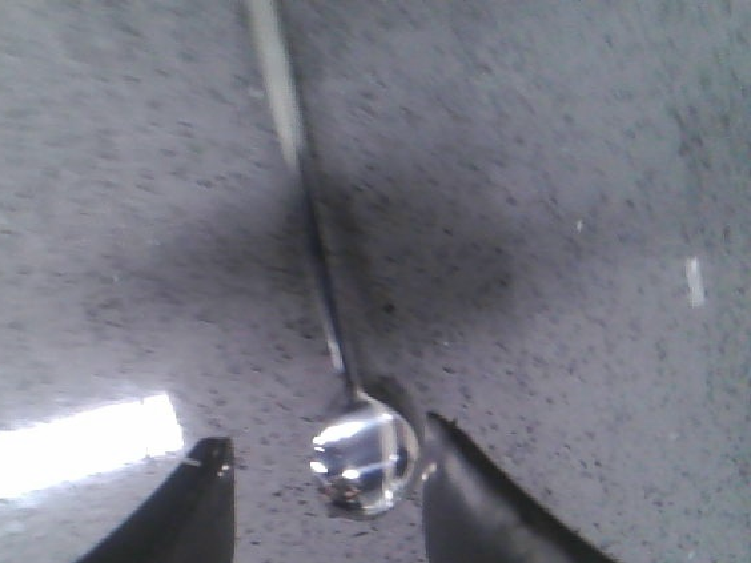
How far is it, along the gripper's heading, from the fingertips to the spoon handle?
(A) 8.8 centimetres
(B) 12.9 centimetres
B
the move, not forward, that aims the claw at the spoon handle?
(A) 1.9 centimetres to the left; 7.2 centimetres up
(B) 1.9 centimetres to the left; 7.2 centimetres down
A
